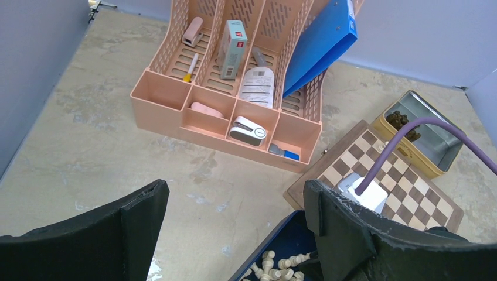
Prompt: From the wrist camera, does the dark blue tray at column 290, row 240 show up left or right of the gripper?
Response: right

Prompt: How far is the dark blue tray in front of your fingers, counting only the gripper's forward direction? In inches, please. Number only.
Response: 3.3

